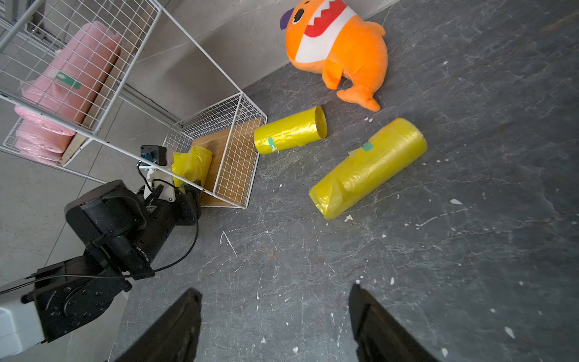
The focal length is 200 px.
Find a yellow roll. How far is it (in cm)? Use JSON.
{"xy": [395, 147], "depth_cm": 22.2}
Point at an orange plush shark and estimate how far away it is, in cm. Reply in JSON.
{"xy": [334, 44], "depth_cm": 30.9}
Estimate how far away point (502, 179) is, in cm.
19.7
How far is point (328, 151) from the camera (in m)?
0.329
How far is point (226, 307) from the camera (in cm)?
34.0
